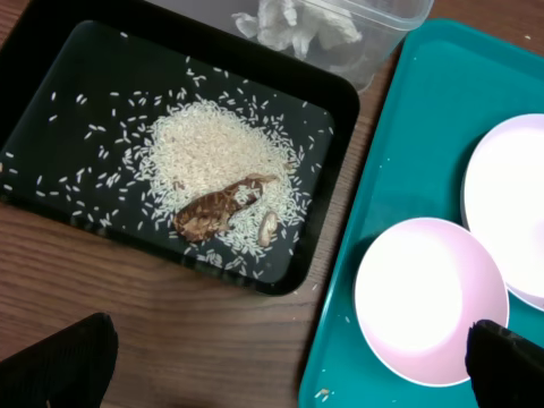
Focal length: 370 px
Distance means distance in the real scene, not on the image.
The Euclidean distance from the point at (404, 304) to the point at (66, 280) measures 26.5 cm.
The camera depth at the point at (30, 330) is 27.7 cm.
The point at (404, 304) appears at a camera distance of 29.5 cm.
